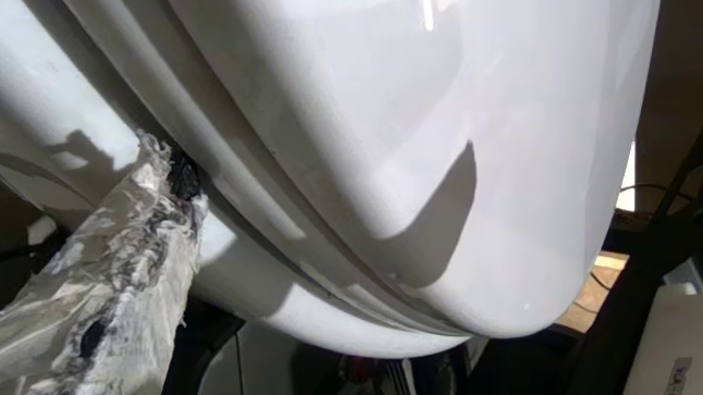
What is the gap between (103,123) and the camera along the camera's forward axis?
0.384ft

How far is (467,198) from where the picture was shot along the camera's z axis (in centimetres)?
16.9

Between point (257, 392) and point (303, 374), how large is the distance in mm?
47

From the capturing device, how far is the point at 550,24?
190 millimetres

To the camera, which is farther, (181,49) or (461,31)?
(461,31)

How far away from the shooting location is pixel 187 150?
121 mm

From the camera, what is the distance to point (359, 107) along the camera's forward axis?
0.12 m

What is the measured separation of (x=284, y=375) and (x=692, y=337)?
0.818 ft

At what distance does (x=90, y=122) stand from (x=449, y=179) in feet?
0.25

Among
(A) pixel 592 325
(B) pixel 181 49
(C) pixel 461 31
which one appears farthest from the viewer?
(A) pixel 592 325

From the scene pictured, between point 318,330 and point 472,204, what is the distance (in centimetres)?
5.5

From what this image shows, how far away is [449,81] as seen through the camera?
146 mm

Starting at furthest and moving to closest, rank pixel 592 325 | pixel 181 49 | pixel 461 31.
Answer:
pixel 592 325 > pixel 461 31 > pixel 181 49

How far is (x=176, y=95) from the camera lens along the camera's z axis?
0.364 ft

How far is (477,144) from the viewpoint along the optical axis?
0.17m

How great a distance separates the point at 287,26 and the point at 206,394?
1.059 ft

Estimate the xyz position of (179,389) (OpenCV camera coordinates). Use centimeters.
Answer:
(-9.3, 10.4, 38.8)

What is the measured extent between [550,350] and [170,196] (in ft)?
1.40

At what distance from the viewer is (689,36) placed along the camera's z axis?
1134 mm

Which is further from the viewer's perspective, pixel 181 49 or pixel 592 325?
pixel 592 325

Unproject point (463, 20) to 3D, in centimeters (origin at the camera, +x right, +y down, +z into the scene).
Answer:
(2.3, -3.7, 14.5)

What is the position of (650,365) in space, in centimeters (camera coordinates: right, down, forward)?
(17.6, 9.9, 39.9)
